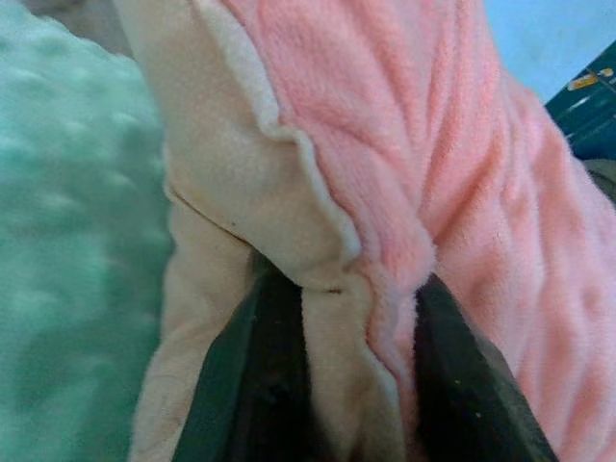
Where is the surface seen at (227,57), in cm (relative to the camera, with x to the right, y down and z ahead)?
(-1.3, -2.8, 6.2)

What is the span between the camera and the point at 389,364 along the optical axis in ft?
0.199

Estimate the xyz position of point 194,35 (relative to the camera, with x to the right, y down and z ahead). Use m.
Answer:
(-0.019, -0.032, 0.063)

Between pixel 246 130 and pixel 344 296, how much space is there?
31 millimetres

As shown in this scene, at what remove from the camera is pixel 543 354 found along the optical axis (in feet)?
0.353

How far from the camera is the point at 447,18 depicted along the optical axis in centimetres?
8.8

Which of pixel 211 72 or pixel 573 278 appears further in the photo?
pixel 573 278

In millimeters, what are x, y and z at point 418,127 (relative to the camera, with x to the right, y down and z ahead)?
(21, -21, 79)

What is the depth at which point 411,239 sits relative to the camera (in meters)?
0.066

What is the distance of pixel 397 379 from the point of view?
2.40 inches

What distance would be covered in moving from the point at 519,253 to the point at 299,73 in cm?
7.7

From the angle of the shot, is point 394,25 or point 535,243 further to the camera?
point 535,243

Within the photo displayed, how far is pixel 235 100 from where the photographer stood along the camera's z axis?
0.206 feet

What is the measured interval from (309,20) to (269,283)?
0.045 metres

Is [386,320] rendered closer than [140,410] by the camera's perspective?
Yes

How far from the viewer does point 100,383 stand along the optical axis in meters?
0.101

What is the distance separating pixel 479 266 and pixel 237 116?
0.067 metres

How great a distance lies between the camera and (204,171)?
0.071 metres

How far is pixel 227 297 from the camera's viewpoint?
0.302ft

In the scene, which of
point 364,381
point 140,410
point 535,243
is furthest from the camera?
point 535,243

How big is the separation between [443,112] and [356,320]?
0.178ft

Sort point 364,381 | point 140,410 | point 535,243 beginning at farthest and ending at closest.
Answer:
point 535,243 > point 140,410 > point 364,381
